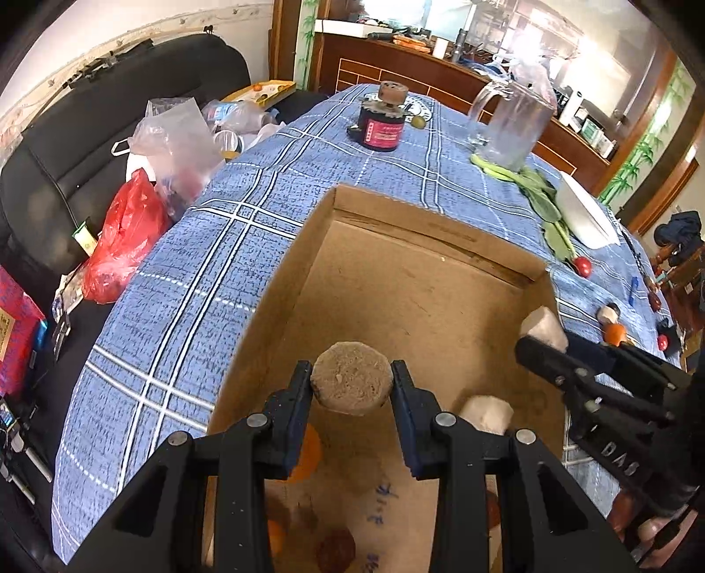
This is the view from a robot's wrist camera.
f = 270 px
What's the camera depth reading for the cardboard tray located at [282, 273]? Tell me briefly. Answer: Maybe 6.1 inches.
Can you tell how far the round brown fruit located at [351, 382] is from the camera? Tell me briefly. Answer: Close to 3.8 inches.
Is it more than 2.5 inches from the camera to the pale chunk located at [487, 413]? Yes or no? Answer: yes
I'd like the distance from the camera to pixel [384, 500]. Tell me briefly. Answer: The depth is 4.9 inches.
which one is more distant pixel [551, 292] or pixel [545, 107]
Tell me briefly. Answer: Pixel [545, 107] is more distant.
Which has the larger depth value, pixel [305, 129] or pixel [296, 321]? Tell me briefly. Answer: That's pixel [305, 129].
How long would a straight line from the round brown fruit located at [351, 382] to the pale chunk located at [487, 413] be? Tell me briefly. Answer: Best guess: 3.7 inches.
